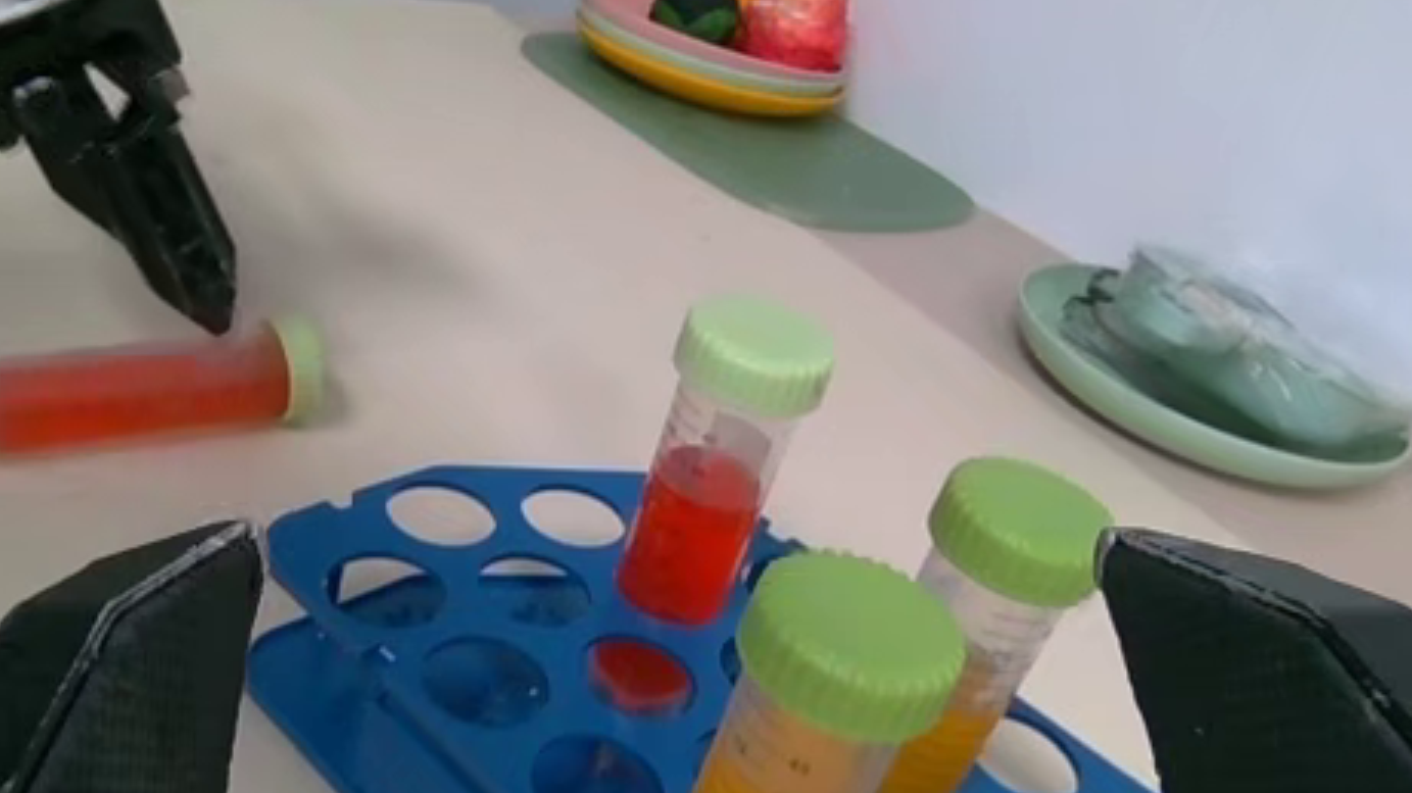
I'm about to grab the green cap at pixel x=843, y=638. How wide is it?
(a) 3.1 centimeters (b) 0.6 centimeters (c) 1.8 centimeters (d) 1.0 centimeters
a
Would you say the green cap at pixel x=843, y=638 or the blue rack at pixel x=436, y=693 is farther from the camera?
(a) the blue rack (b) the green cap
a
